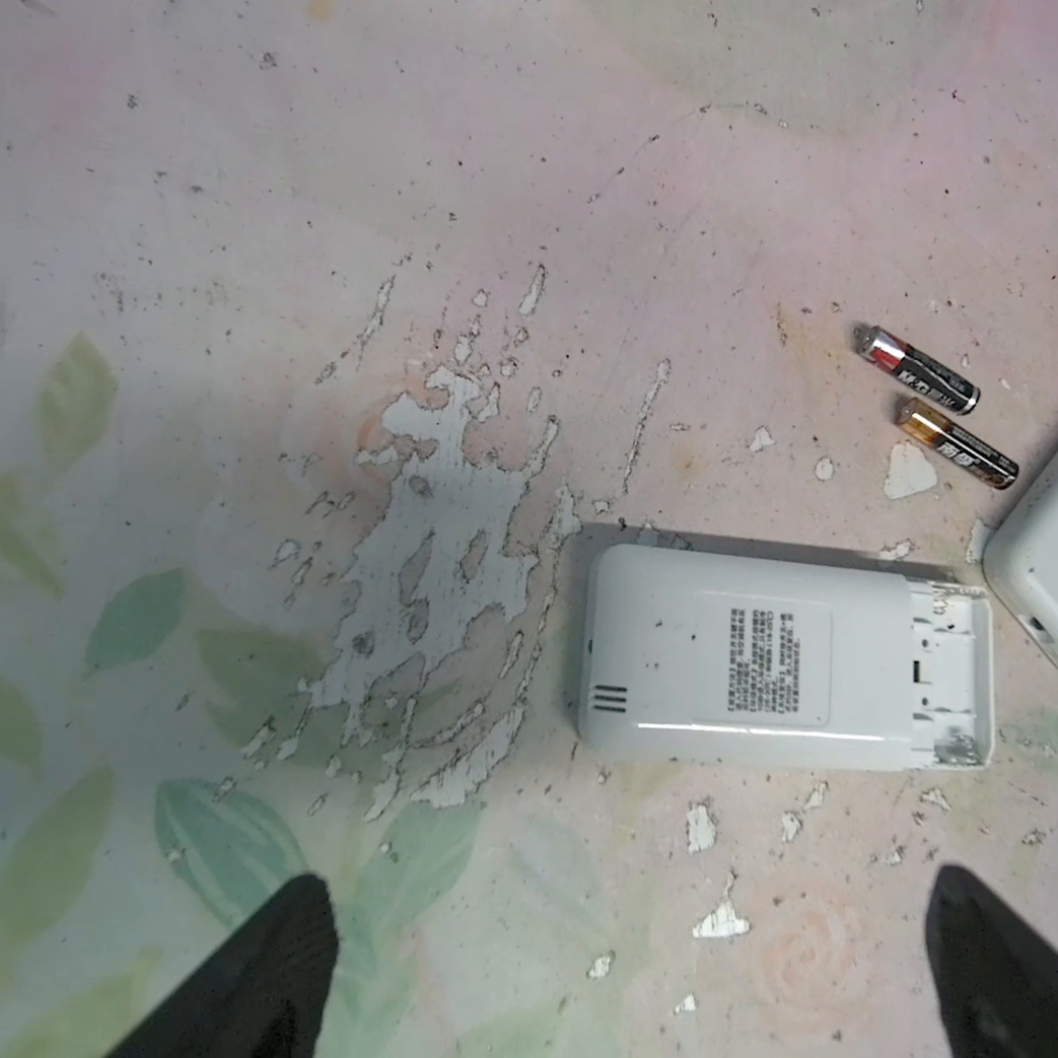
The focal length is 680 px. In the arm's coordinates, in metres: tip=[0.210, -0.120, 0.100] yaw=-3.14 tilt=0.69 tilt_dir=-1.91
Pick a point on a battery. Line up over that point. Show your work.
Battery: at (923, 421)
Going straight down, the gripper lands at: (519, 774)
Offset right in the picture: about 0.130 m
Offset up in the picture: about 0.100 m
Picture right, in the arm's axes = (cos(yaw), sin(yaw)) = (cos(-3.14), sin(-3.14)) = (-1.000, -0.002)
Picture up, in the arm's axes = (-sin(yaw), cos(yaw)) = (0.002, -1.000)
Move = offset right * picture right + offset up * picture up = 0.130 * (-1.000, -0.002) + 0.100 * (0.002, -1.000) = (-0.130, -0.100) m
Goal = tip + move = (0.210, -0.120) + (-0.130, -0.100) = (0.080, -0.220) m
Length of the move = sqrt((-0.130)^2 + (-0.100)^2) = 0.164 m
Lined up to begin with (within 0.02 m)? 0.164 >= 0.02, so no
